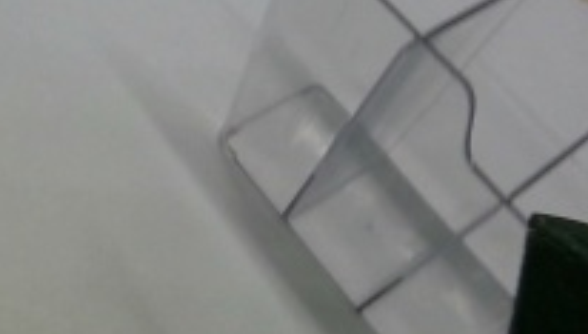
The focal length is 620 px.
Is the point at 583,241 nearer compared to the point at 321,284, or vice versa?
the point at 583,241

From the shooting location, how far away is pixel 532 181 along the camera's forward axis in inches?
10.96

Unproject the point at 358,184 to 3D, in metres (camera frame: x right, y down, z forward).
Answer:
(0.023, 0.007, 0.247)

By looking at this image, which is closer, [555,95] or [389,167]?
[389,167]

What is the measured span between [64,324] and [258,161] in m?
0.089

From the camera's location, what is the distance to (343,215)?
23.8cm

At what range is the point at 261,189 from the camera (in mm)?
232

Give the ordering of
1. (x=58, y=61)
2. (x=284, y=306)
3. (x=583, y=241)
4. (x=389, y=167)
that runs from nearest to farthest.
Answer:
(x=583, y=241) < (x=284, y=306) < (x=58, y=61) < (x=389, y=167)

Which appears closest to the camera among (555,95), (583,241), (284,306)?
(583,241)

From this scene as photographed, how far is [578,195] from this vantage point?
0.925 feet

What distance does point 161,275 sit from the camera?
203mm

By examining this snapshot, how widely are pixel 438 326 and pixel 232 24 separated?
0.148m

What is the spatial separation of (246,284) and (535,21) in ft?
0.695

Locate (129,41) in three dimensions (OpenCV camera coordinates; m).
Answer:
(-0.067, -0.051, 0.249)

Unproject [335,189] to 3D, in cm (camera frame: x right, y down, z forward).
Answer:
(1.4, 0.9, 23.3)

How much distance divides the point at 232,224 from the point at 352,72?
80 mm

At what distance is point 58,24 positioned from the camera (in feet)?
0.795

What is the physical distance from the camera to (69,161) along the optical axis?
0.699 ft

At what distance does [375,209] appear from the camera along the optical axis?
244 millimetres

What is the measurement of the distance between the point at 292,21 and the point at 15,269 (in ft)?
0.378

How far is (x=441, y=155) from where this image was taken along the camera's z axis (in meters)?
0.269

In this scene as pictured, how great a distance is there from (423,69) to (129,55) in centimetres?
13.4
